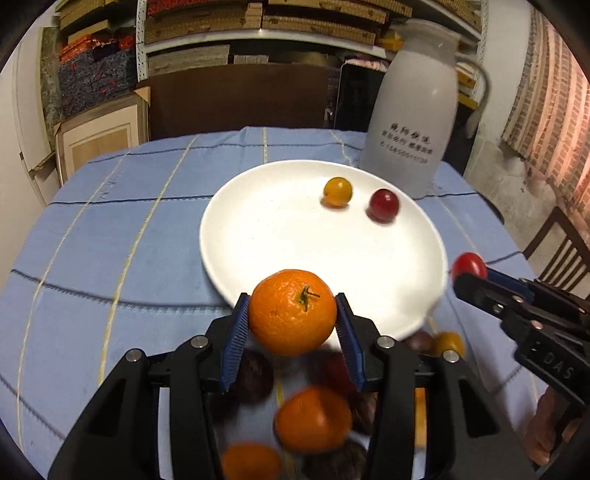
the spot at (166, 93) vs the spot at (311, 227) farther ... the spot at (166, 93)
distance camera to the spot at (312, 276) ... 11.0 centimetres
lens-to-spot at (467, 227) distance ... 30.1 centimetres
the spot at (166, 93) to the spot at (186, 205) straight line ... 87.6 centimetres
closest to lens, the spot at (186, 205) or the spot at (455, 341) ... the spot at (455, 341)
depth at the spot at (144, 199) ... 28.0 centimetres
